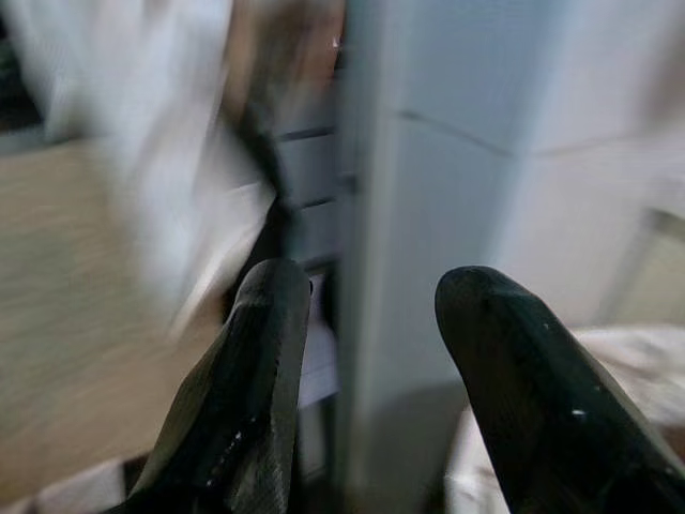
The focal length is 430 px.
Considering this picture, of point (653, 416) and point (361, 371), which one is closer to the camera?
point (653, 416)

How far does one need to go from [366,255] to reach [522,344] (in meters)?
0.396

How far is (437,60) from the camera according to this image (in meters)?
0.320

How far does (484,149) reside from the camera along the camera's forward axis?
0.991 feet

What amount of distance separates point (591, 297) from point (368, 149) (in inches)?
10.14

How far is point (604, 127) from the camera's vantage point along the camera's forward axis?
277 mm

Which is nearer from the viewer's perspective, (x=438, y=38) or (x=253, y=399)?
(x=253, y=399)

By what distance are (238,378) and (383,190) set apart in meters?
0.359

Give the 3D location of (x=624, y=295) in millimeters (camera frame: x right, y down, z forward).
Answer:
(295, 45, 452)

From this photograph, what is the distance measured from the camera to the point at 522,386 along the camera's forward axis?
64 mm

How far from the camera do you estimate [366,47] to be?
367mm

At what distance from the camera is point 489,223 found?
12.36 inches

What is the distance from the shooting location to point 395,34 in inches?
13.49

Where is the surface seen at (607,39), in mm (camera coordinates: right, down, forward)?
(144, -116, 234)

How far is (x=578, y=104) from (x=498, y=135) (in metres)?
0.051

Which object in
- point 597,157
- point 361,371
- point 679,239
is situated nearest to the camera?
point 597,157

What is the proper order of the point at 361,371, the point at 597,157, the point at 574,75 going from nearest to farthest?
1. the point at 574,75
2. the point at 597,157
3. the point at 361,371

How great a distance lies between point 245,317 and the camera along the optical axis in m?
0.072

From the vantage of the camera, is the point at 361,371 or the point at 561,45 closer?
the point at 561,45

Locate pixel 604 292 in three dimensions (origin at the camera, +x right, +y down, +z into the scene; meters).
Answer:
(0.257, 0.040, 0.425)

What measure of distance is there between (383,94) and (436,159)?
0.252 feet

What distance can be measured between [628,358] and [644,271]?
148 mm

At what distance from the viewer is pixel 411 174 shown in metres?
0.379
